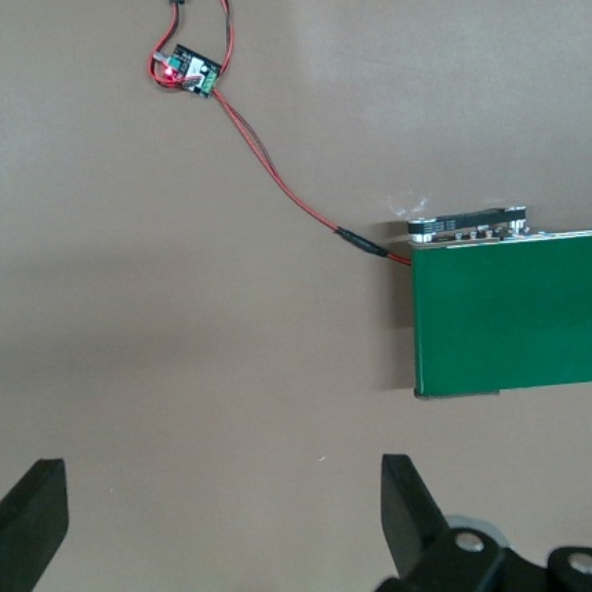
Centering the claw on the small circuit board located at 199,73 means moving it 5.1 centimeters to the left and 21.9 centimeters up.
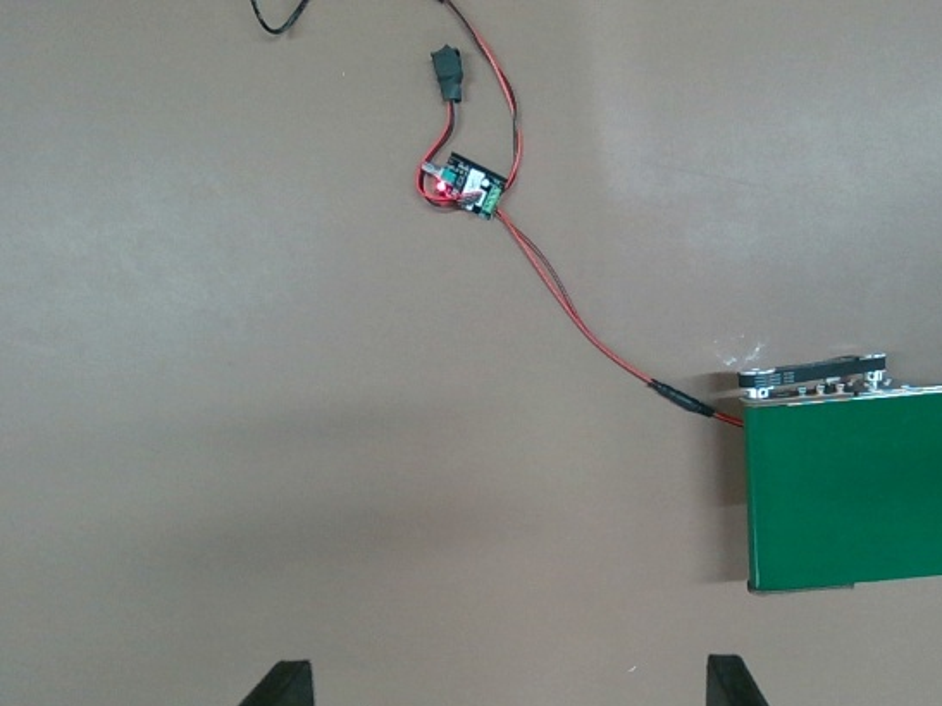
Centering the claw on the small circuit board located at 479,188 means moving it 5.1 centimeters to the left and 21.3 centimeters up.
